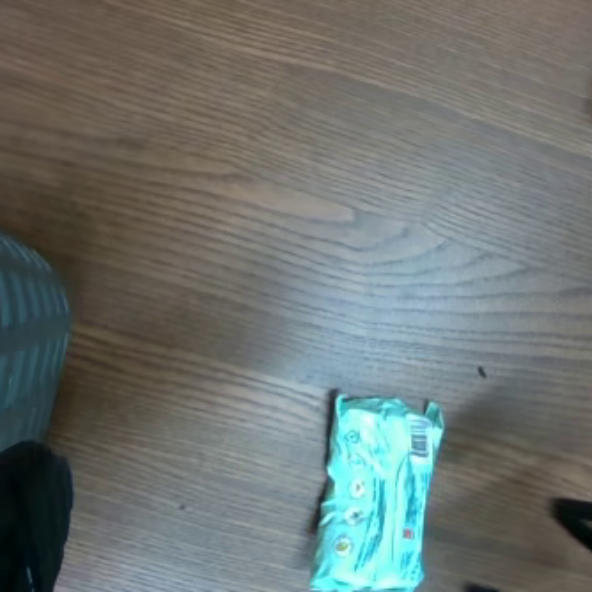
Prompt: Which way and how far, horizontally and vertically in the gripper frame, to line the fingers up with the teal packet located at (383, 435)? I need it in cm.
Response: The in-plane displacement from the gripper axis to the teal packet located at (383, 435) amounts to 3.0cm right and 18.4cm down.

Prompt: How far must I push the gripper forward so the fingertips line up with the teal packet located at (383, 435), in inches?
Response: Along the tool axis, the teal packet located at (383, 435) sits beyond the tool tip by 8.5in.

